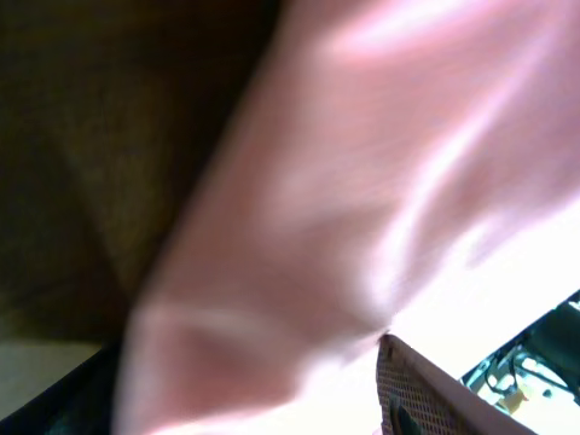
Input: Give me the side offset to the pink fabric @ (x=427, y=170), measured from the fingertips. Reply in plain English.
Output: Probably 4.1 centimetres right.
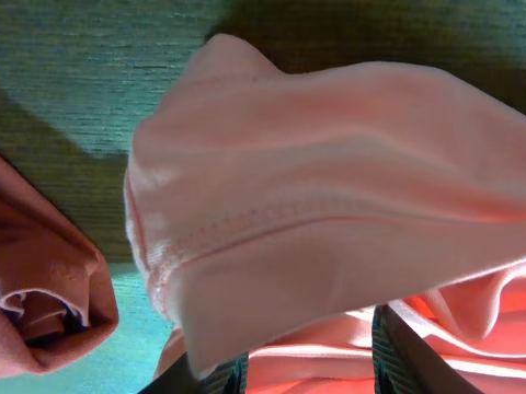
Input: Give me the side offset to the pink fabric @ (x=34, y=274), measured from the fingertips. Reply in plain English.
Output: Probably 8.5 centimetres left.
